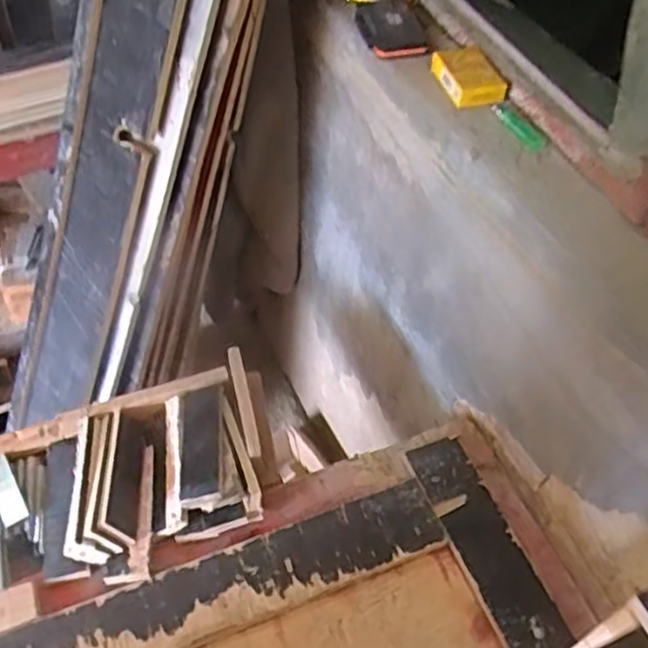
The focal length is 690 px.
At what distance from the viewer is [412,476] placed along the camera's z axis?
861mm

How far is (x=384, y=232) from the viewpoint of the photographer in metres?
1.031

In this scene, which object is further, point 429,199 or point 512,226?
point 429,199

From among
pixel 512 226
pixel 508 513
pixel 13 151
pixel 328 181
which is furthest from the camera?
pixel 13 151

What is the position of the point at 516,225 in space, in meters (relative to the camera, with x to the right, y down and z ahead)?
(0.201, -0.104, 0.725)

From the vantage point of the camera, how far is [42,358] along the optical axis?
120.0cm

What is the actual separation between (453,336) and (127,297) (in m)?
0.496

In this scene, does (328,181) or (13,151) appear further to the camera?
(13,151)

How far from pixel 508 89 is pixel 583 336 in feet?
1.069

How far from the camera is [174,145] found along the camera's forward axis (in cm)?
94.7

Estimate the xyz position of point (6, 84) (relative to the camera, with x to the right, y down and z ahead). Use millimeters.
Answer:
(-624, -470, 1368)

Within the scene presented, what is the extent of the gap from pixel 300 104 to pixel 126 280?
43.8 centimetres

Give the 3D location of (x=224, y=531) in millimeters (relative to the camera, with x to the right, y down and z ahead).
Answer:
(-117, 243, 815)

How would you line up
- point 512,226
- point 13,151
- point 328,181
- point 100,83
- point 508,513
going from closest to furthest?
point 512,226 → point 508,513 → point 100,83 → point 328,181 → point 13,151

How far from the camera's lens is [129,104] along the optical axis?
943 millimetres

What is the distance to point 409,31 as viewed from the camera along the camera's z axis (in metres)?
0.941

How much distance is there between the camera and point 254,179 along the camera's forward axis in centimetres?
136.1

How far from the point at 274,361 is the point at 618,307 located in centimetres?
110.2

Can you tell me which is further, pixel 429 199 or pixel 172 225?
pixel 172 225

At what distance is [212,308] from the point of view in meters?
1.653

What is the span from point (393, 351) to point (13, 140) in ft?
2.992

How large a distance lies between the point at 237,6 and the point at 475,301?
1.521 ft

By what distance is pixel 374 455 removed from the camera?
0.897 m
